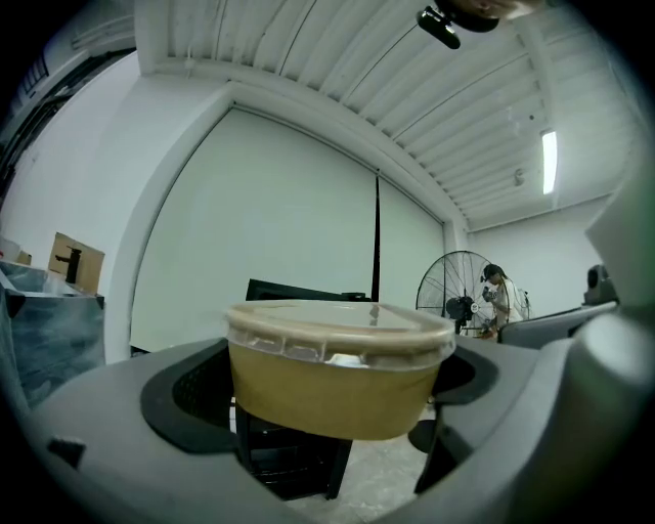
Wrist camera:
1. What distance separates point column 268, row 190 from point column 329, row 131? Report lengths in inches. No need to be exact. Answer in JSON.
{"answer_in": 40}
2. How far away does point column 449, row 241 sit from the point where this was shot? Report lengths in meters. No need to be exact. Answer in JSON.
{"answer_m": 2.37}
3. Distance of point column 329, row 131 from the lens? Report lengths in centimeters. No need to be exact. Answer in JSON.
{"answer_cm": 137}
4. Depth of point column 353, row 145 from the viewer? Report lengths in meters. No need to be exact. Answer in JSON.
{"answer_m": 1.50}
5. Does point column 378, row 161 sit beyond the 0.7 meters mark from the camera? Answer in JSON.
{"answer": true}
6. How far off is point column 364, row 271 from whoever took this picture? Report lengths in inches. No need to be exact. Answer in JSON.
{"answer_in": 54}
